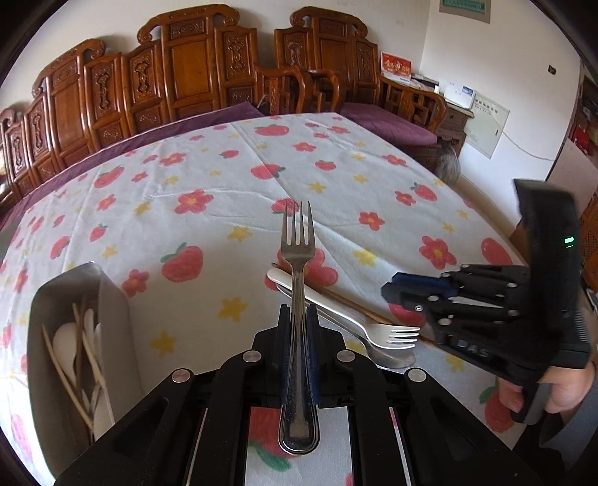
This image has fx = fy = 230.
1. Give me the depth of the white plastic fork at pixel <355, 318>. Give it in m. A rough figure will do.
0.20 metres
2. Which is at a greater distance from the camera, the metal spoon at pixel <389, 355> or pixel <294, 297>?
the metal spoon at pixel <389, 355>
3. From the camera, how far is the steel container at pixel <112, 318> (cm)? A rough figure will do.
14 centimetres
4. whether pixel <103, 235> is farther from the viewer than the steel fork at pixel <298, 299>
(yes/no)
yes
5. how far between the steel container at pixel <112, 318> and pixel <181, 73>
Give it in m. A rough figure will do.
1.19 metres
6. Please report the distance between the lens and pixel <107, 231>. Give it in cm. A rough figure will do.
25 centimetres
